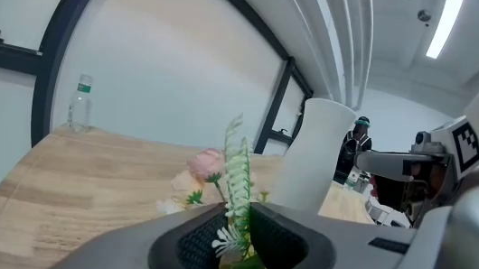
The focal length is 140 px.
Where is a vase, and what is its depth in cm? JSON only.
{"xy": [321, 153], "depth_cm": 15.7}
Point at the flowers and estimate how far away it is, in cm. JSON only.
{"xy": [239, 180], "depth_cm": 10.5}
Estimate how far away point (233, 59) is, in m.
0.971
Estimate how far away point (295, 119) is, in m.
2.049
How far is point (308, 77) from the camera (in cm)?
165.1
